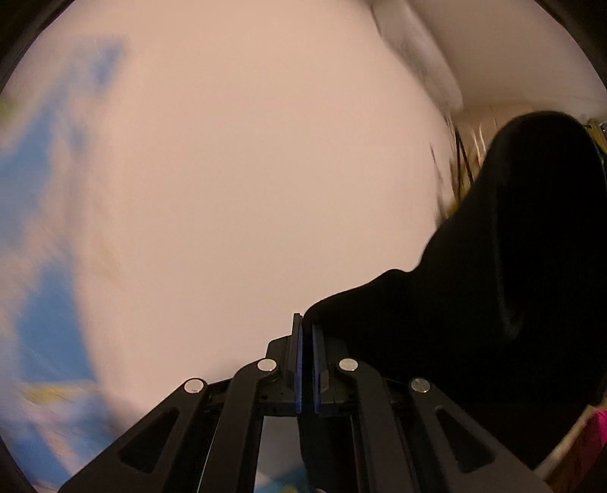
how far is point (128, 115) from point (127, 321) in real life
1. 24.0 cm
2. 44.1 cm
1.

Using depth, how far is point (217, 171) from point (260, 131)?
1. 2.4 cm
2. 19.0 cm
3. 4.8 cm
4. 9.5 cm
4.

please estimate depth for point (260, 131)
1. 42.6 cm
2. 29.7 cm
2.

